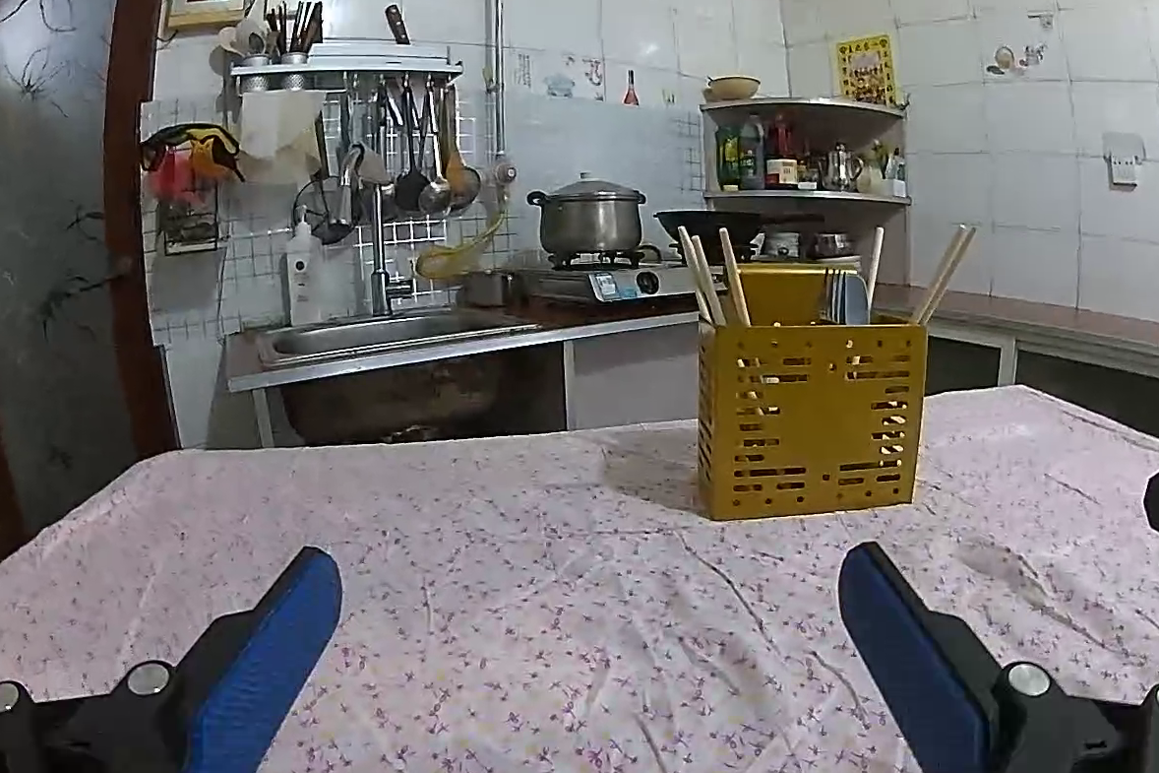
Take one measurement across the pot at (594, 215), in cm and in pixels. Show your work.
True size ≈ 23.3 cm
Edge pixels: (540, 217), (638, 211)
Size in pixels = √((638 − 540)² + (217 − 211)²) = 98 px
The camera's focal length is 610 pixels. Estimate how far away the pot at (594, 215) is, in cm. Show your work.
Depth = focal length × true size / size in pixels = 610 × 23.3 / 98 = 145.0 cm
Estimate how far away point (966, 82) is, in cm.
159.3
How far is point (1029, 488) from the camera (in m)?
0.38
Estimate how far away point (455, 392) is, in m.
1.12
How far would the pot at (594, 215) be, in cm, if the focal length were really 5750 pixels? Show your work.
Depth = focal length × true size / size in pixels = 5750 × 23.3 / 98 = 1367.1 cm
